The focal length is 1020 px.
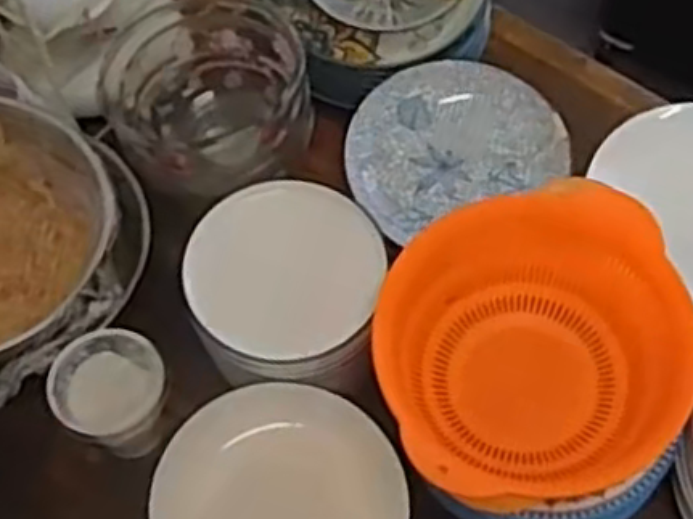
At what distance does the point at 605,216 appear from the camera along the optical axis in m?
0.757

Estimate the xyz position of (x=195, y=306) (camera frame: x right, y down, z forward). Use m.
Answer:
(-0.124, 0.039, 0.841)

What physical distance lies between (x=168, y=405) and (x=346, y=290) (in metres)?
0.183

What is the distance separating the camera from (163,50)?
3.114 ft

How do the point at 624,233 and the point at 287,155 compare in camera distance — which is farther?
the point at 287,155

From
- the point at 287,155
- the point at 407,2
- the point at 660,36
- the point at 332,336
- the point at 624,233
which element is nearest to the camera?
the point at 624,233

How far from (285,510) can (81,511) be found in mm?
256

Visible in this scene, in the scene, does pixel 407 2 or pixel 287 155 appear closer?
pixel 287 155

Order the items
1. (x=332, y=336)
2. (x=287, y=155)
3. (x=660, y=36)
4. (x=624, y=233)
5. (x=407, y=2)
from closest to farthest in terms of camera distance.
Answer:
1. (x=624, y=233)
2. (x=332, y=336)
3. (x=287, y=155)
4. (x=407, y=2)
5. (x=660, y=36)

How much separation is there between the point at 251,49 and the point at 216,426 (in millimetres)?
369

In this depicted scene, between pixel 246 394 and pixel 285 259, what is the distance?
11.8 cm

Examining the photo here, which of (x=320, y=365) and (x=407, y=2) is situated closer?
(x=320, y=365)

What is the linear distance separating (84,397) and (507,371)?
0.355 m

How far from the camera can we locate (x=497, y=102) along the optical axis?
3.127 ft

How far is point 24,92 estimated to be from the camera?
2.888 ft

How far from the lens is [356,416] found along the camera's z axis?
32.18 inches

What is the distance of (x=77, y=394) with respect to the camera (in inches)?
33.77

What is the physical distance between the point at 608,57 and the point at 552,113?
1.068 meters

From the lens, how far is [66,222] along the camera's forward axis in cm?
87.8

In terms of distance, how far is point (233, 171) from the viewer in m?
0.891

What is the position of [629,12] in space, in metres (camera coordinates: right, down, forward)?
(0.496, -0.433, 1.800)

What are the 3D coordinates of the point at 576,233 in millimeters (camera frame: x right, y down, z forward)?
(172, -19, 759)

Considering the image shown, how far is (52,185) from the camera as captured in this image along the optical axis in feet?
2.992
